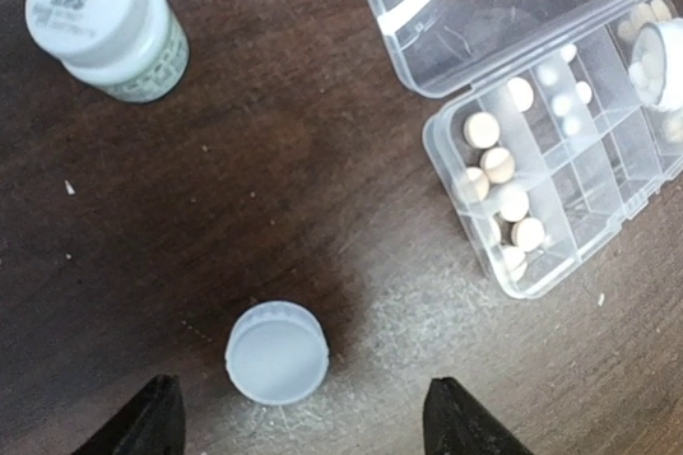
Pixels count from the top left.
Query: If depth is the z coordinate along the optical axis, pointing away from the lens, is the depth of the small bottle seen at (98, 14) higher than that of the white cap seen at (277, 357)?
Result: No
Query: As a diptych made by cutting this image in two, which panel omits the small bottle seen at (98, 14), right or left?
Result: Right
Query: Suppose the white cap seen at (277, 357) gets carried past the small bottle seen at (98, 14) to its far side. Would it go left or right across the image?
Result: Left
